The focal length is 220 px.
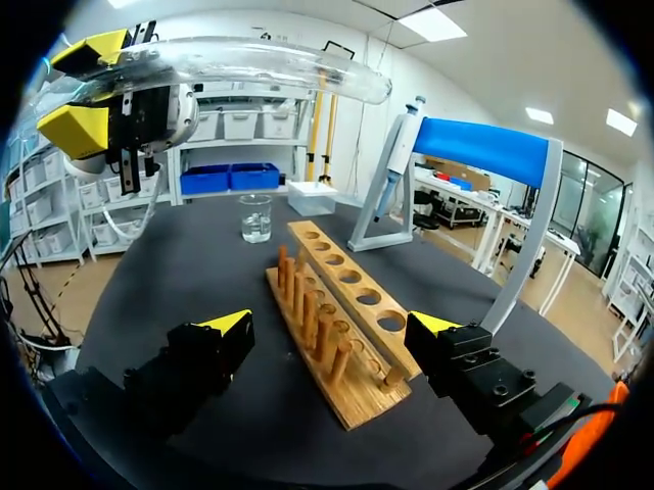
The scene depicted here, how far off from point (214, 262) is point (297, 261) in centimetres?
15.5

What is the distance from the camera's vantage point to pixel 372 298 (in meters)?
0.291

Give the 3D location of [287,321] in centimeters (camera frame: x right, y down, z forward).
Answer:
(-4.9, 9.4, 22.8)

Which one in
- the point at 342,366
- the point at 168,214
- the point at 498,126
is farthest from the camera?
the point at 498,126

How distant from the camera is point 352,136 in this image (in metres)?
2.453

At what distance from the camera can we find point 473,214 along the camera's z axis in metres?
3.096

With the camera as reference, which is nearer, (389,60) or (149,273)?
(149,273)

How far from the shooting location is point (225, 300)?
10.04 inches

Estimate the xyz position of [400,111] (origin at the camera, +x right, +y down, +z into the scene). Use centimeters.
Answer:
(98.0, -180.9, 259.2)

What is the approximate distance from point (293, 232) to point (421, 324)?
20.7 cm

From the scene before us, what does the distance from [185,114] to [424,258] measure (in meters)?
0.467

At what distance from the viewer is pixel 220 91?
1222 millimetres

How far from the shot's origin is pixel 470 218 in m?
3.062

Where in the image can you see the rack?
[347,307]

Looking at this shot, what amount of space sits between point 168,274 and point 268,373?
242 mm

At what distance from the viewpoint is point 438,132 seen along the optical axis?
0.902 ft

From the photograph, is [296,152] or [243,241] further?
[296,152]

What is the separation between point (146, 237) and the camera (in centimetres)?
36.6
